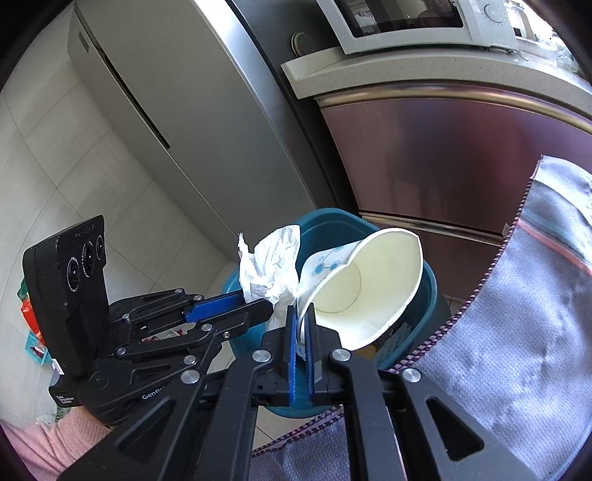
> Check whether the distance from the camera to the spot at pixel column 363, row 70 is below 600 millimetres. True or false?
True
> What's the camera depth reading for the spot at pixel column 194, row 285? Tell me briefly.
Maybe 1340 millimetres.
> Next, the distance between the spot at pixel column 289, row 149 and the spot at pixel column 363, row 70. Tell me briefly.
Somewhere around 222 millimetres.
> Say the depth of the spot at pixel column 463, row 211. Answer in a sentence.
It's roughly 387 millimetres from the lens.
> How far is the spot at pixel column 289, row 149 from me, looking through this camera? Tell me briefly.
Maybe 429 millimetres.
> is the spot at pixel column 300, row 127 nearer to camera compared to the spot at pixel column 141, row 224
True or false?
True
> What is the depth value of the spot at pixel column 272, row 147? Answer in a sentence.
The camera is 432 millimetres from the spot at pixel column 272, row 147.
